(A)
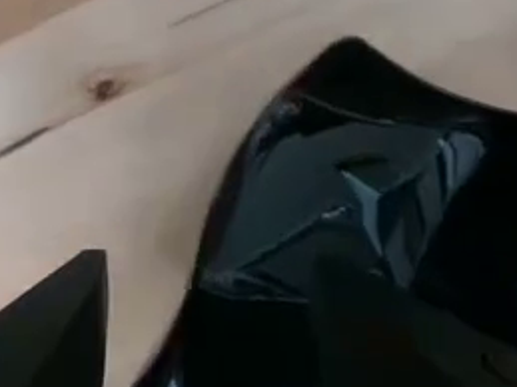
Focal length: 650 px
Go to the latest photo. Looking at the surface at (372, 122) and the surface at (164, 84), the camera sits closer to the surface at (372, 122).
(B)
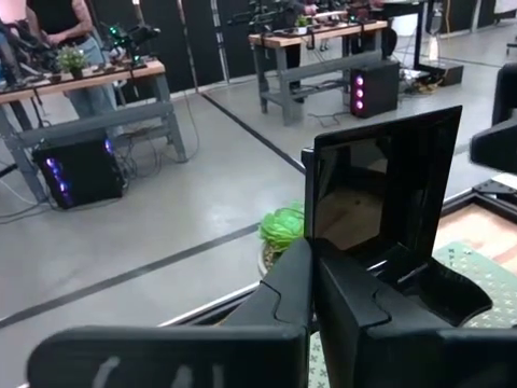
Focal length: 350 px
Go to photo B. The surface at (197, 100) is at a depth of 481 cm.
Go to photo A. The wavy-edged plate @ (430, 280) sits 12 cm from the camera.
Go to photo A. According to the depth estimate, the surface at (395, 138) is 10 cm from the camera.
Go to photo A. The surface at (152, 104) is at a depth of 13 cm.
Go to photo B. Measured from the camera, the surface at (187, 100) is 485 cm away.
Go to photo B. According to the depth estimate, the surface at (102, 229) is 241 cm from the camera.
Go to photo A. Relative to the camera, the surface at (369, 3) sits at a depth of 13 cm.
